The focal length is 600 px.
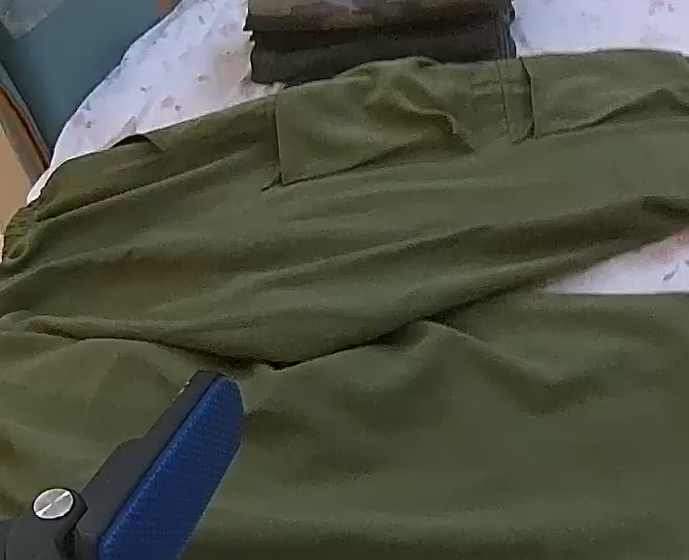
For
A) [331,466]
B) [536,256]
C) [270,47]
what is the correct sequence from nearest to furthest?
1. [331,466]
2. [536,256]
3. [270,47]

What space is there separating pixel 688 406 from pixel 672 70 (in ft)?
1.12

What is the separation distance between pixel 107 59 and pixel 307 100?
0.36 metres

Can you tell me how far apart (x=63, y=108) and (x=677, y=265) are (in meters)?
0.62

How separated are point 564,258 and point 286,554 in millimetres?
245

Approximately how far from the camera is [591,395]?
0.984ft

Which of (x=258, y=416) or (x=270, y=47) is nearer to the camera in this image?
(x=258, y=416)

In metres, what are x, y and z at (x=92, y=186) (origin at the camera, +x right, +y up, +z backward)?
(-0.235, 0.076, -0.514)

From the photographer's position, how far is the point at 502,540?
258 mm

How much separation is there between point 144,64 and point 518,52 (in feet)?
1.51

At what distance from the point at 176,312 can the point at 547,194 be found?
0.910 feet

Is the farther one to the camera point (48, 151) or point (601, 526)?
point (48, 151)

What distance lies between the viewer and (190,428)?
0.10 meters

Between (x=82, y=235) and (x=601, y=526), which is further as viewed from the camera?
(x=82, y=235)

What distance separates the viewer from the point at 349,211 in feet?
1.49

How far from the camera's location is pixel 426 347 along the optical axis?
338 millimetres

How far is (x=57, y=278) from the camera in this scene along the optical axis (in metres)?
0.45

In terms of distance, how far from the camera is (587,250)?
1.202 ft

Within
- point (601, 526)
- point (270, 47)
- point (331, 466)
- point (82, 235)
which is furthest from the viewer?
point (270, 47)

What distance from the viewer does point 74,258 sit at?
451mm

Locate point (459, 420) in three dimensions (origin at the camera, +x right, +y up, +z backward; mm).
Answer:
(58, -76, -311)

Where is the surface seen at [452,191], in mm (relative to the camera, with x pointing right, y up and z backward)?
(81, 67, -445)

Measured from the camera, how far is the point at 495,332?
34.5 centimetres
